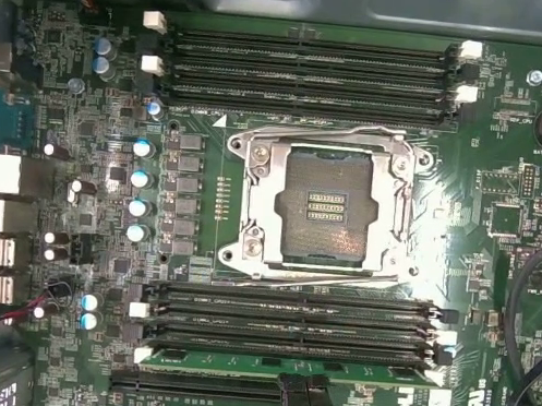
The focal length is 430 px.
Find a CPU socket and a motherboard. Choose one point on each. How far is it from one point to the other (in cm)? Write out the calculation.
CPU socket: at (326, 193), depth ~ 21.4 cm
Motherboard: at (282, 196), depth ~ 21.3 cm
Gap in the image plane ~ 2.2 cm
Depth gap = 21.4 - 21.3 = 0.1 cm
Total distance = sqrt(gap in the image plane**2 + depth gap**2) = sqrt(2.2**2 + 0.1**2) = 2.2 cm
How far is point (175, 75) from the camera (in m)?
0.21
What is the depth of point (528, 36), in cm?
21.0
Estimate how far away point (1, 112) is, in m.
0.20
